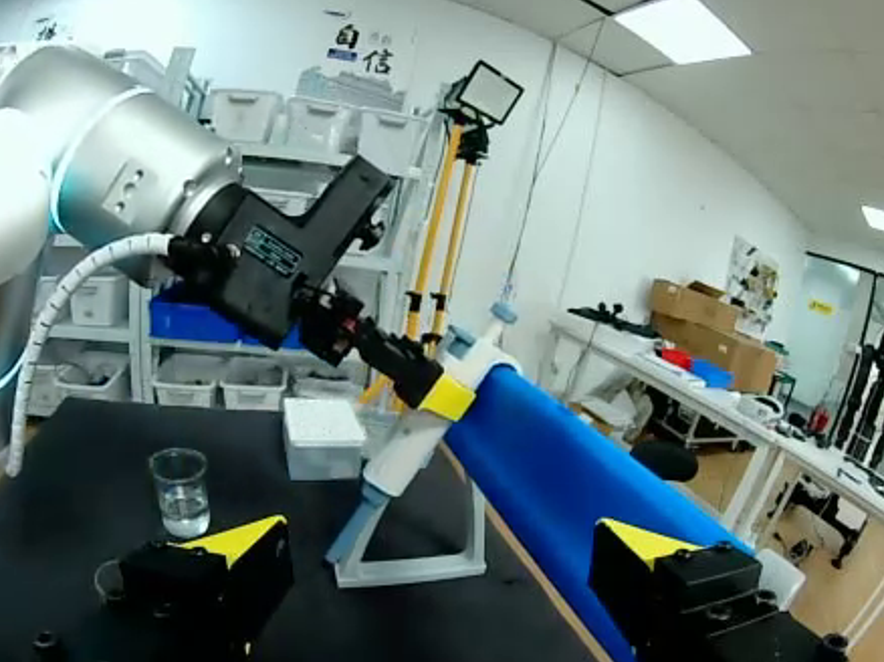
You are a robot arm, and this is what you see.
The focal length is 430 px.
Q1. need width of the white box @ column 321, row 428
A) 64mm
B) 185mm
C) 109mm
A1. C

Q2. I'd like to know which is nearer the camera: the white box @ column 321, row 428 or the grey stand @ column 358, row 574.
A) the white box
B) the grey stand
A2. B

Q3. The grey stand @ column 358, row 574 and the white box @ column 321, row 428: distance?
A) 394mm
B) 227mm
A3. B

